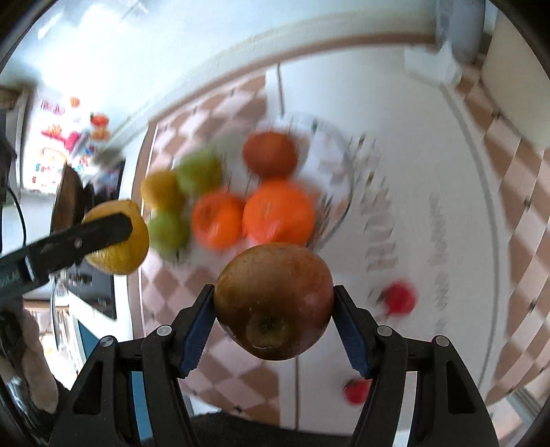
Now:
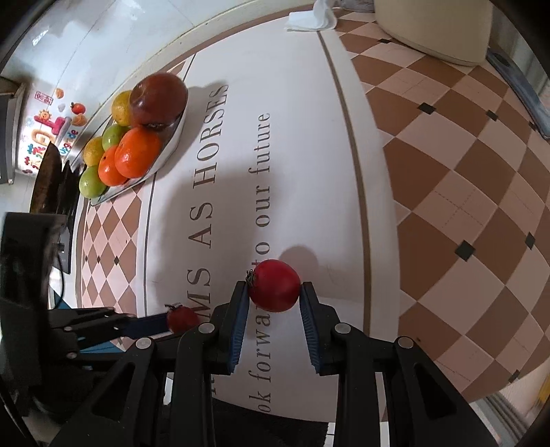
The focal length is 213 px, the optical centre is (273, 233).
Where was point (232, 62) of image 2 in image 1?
[358, 97]
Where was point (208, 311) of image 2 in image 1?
hidden
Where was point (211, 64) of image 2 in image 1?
[323, 89]
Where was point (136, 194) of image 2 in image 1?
hidden
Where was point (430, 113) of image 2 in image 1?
[530, 206]
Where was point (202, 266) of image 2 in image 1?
hidden
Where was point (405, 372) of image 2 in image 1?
on the gripper
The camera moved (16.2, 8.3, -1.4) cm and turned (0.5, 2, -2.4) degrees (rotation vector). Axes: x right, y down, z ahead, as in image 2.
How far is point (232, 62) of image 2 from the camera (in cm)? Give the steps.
Same point in image 1: (358, 97)
Lens distortion: too large to triangulate
Depth by eye ≈ 22.4 cm
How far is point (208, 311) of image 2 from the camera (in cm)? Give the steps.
Same point in image 1: hidden, so can't triangulate
Depth by eye ≈ 17.0 cm
